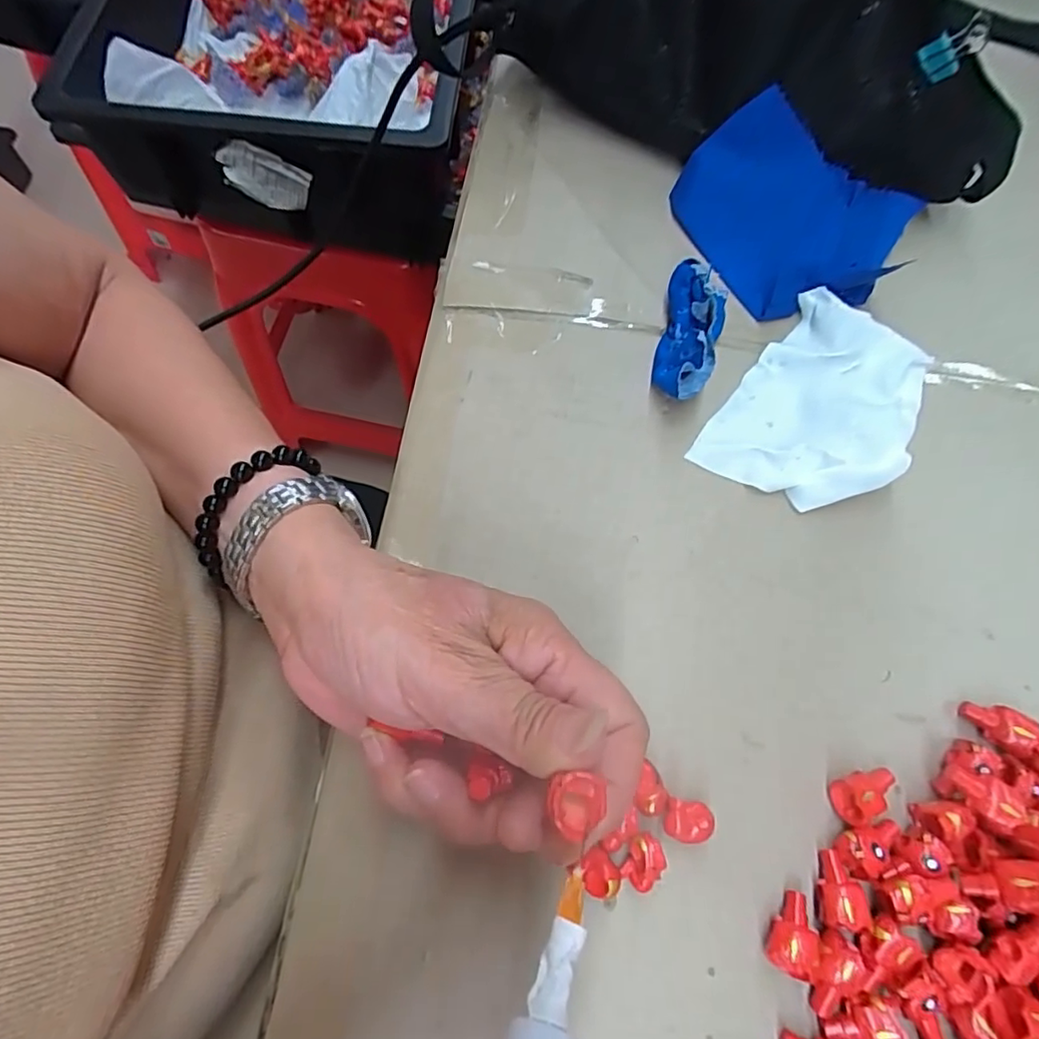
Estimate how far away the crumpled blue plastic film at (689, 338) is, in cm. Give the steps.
Edges: (704, 262), (677, 399)
Real size ≈ 6.8 cm
Size in pixels = √((704 - 677)² + (399 - 262)²) = 140 px
Focal length ≈ 590 px
Depth = focal length · real size / size in pixels = 590 · 6.8 / 140 = 28.7 cm
